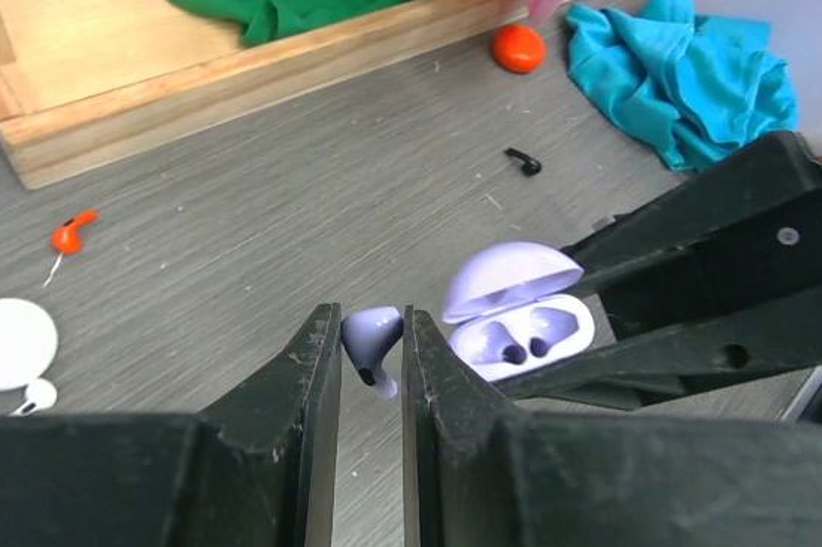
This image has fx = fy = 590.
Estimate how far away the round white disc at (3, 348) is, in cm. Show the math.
Actual span: about 4.8 cm
Opposite edges: (3, 298), (3, 389)
Span in the image = 389 - 298 = 91 px
Depth = focal length * actual span / span in the image = 590 * 4.8 / 91 = 31.1 cm
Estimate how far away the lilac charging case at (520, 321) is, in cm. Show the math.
Actual span: about 4.2 cm
Opposite edges: (499, 244), (533, 368)
Span in the image = sqrt((533 - 499)^2 + (368 - 244)^2) = 129 px
Depth = focal length * actual span / span in the image = 590 * 4.2 / 129 = 19.2 cm
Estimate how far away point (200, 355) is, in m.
0.345
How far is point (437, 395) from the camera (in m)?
0.089
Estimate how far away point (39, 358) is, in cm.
30.7
